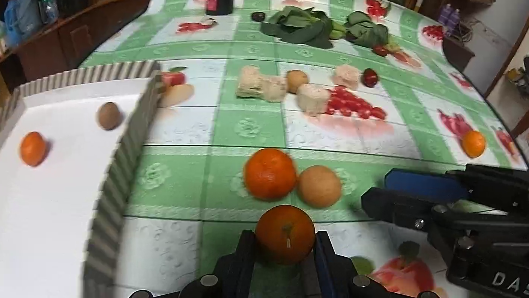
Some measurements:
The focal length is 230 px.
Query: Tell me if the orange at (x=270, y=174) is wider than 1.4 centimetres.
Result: Yes
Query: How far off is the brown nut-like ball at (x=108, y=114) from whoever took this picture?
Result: Around 14.4 centimetres
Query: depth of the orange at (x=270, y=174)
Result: Around 13.1 centimetres
